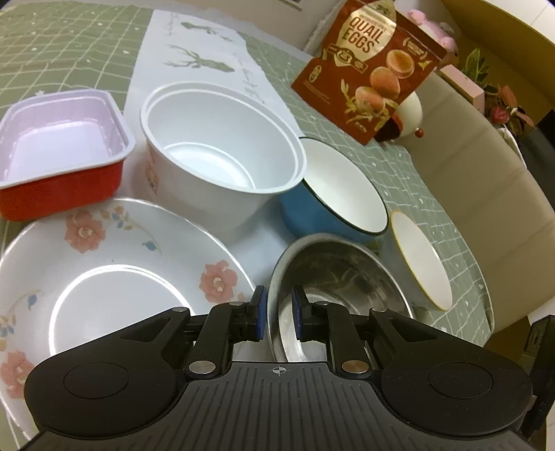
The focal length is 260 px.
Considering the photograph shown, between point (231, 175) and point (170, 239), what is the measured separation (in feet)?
0.412

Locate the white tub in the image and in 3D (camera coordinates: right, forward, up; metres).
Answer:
(222, 152), at (-0.065, 0.288, 0.088)

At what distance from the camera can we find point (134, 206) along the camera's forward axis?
166 mm

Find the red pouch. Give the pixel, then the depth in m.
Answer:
(369, 68), 0.511 m

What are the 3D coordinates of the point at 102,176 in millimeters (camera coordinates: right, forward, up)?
(-108, 130, 32)

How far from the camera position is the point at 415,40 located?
0.445m

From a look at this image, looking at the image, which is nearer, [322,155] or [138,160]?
[138,160]

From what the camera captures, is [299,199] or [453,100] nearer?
[299,199]

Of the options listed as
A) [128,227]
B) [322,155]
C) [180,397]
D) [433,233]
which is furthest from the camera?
[433,233]

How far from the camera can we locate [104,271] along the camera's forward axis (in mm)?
151

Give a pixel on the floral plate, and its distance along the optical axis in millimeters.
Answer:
[86, 277], 141 millimeters

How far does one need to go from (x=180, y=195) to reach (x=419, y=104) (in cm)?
79.9

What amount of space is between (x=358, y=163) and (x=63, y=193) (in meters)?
0.502

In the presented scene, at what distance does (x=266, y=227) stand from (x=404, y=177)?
0.542m

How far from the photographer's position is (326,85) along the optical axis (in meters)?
0.558

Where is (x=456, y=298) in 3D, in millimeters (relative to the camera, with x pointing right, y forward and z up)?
(369, 433, -144)

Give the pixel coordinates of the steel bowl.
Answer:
[342, 277]

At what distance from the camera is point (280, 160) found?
9.64 inches

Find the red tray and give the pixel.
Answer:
[58,152]

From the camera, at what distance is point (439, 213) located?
666 mm

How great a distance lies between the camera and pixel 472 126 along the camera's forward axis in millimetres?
628

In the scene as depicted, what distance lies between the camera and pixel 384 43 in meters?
0.473
